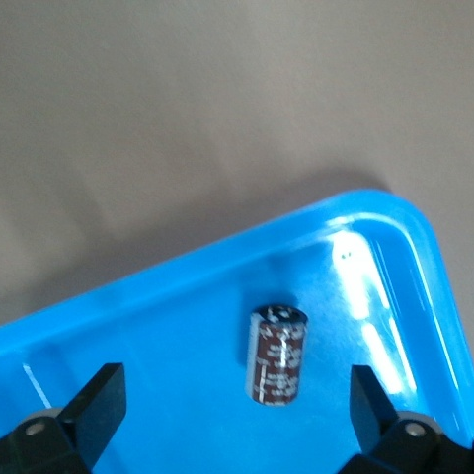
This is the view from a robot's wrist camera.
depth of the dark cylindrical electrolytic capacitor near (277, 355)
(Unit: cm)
Roughly 19.4 cm

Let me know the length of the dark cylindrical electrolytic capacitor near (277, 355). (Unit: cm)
Roughly 5.3 cm

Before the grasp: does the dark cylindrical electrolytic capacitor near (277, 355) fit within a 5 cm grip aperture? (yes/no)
Yes

